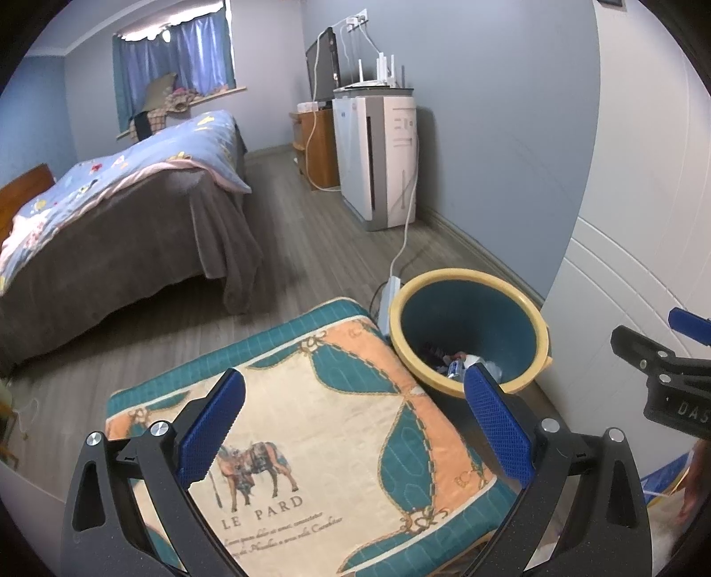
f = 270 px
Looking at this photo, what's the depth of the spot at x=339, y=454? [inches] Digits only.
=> 11.4
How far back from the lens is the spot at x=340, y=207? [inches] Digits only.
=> 54.1
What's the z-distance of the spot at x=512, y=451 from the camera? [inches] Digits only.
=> 2.6
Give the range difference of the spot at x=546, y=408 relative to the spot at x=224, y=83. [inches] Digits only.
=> -65.6
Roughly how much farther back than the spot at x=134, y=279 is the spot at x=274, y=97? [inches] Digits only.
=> 67.6
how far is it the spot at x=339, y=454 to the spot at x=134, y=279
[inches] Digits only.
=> 32.3
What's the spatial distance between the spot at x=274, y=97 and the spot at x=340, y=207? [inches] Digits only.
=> 85.6
